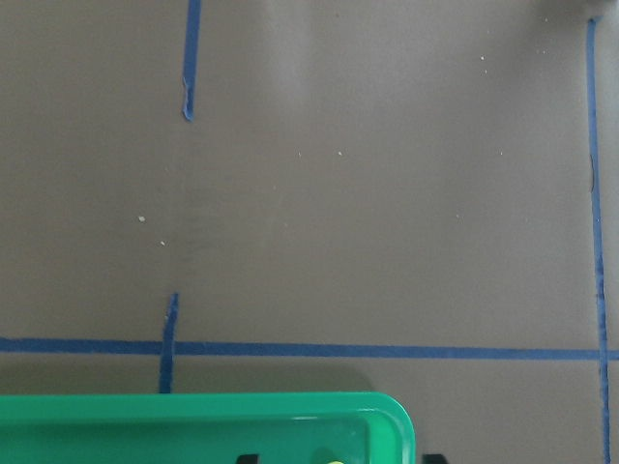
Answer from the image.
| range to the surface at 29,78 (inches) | 13 |
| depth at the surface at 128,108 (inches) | 14 |
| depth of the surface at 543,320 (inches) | 16 |
